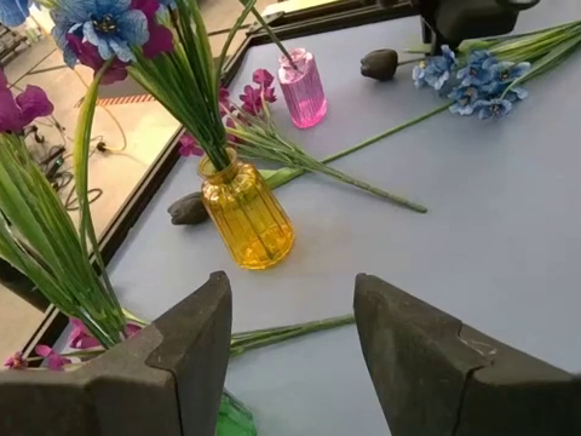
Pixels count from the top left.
> Would the magenta sprig have a bigger row number than the yellow vase seen at (246, 218) in an image array where row 0 is the top?
no
> Is it correct to say that the yellow vase seen at (246, 218) sits farther from the camera than the magenta sprig?
no
> If the photo were a map with north at the top, would the yellow vase seen at (246, 218) be north of the magenta sprig?
no
